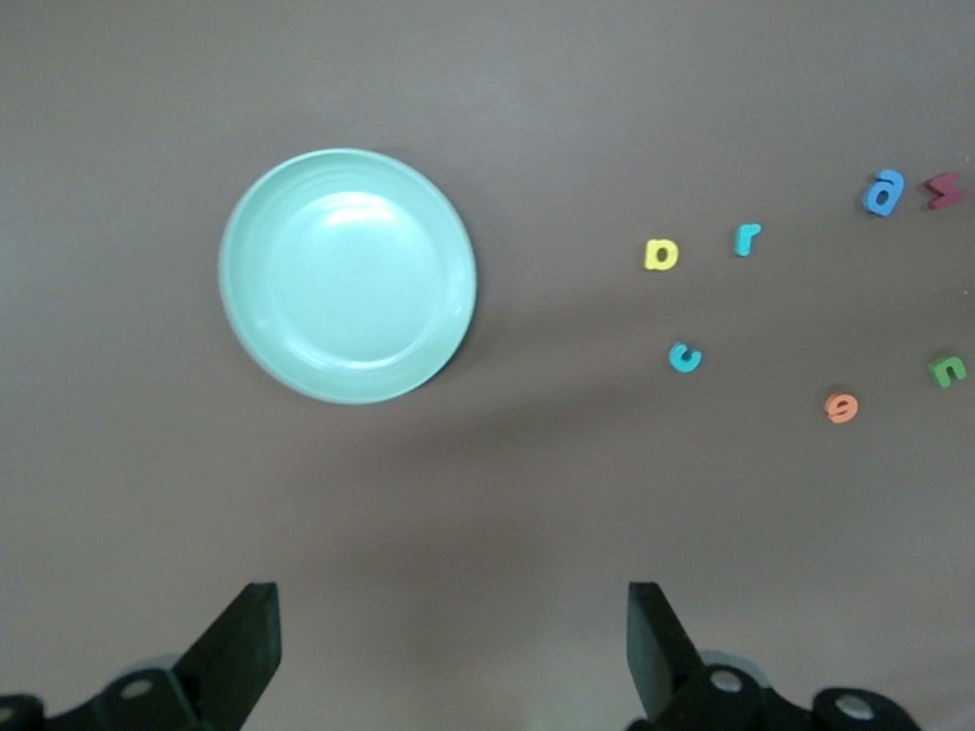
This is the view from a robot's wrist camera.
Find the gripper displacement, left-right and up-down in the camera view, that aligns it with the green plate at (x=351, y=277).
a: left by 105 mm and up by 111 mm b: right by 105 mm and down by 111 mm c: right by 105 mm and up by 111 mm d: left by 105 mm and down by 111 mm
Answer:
a
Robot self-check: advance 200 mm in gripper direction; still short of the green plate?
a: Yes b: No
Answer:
a
